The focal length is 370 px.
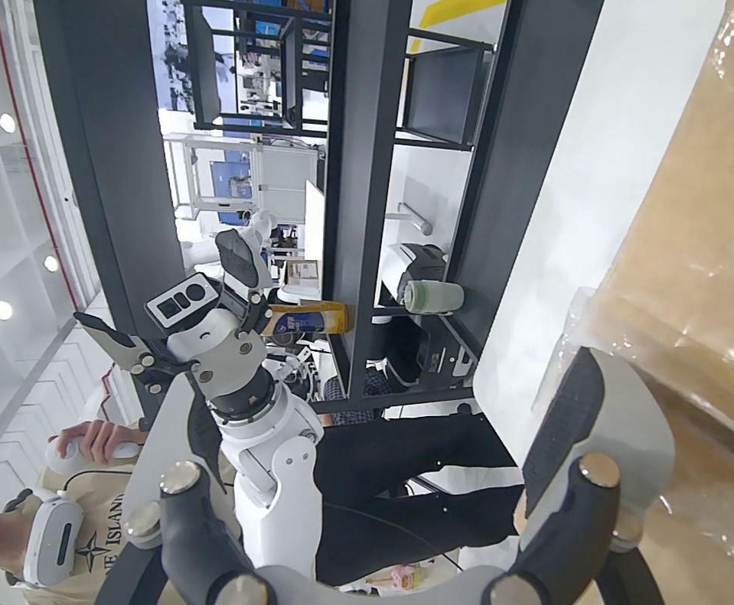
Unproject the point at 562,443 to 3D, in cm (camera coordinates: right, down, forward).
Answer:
(4.3, 3.2, 7.6)

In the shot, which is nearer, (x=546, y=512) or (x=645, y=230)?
(x=546, y=512)

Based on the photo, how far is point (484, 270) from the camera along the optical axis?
0.783 meters

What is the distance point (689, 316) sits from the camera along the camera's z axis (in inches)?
3.73

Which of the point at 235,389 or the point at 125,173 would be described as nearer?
the point at 235,389

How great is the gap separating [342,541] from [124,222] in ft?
2.187

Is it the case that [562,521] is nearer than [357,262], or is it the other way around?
[562,521]

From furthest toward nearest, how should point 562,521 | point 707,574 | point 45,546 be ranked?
point 45,546 → point 707,574 → point 562,521

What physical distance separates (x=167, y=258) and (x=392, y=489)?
0.669 meters

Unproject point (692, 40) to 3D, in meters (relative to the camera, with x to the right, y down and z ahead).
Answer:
(0.222, -0.182, 0.229)

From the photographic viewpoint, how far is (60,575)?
0.643m

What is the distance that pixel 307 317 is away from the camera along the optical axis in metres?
0.716

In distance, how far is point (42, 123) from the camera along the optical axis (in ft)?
12.833

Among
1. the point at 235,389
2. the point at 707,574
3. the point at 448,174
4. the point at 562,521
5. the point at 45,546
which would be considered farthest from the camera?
the point at 448,174

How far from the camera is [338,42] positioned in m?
0.643

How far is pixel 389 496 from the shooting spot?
0.835 m

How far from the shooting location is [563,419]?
80 mm

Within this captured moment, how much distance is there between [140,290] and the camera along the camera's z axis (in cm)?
52.8

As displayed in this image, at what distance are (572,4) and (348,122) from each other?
407 millimetres

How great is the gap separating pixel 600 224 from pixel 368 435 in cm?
67.4

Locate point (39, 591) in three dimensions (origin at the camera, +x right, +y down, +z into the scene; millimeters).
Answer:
(-592, 516, 620)

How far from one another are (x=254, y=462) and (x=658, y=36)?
0.509 m

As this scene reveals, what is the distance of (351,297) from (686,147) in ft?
1.826
